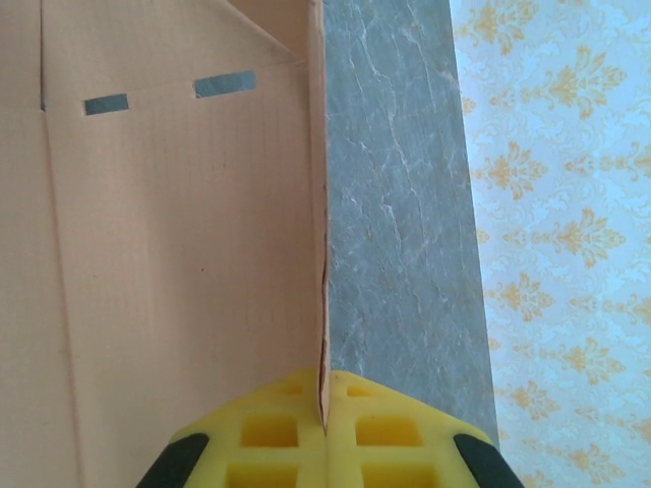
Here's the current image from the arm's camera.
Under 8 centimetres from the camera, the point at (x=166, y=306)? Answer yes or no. no
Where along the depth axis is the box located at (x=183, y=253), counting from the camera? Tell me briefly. Around 15.2 centimetres.
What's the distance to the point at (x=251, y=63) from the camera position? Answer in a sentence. The point at (x=251, y=63) sits about 14.5 centimetres away.
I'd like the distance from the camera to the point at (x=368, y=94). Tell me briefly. Roughly 27.2 centimetres.
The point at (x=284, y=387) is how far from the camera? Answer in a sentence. It's roughly 8.0 centimetres from the lens.
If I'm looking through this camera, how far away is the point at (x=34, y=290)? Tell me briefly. About 13.4 centimetres from the camera.
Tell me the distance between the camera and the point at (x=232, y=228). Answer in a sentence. It's about 15.4 centimetres away.
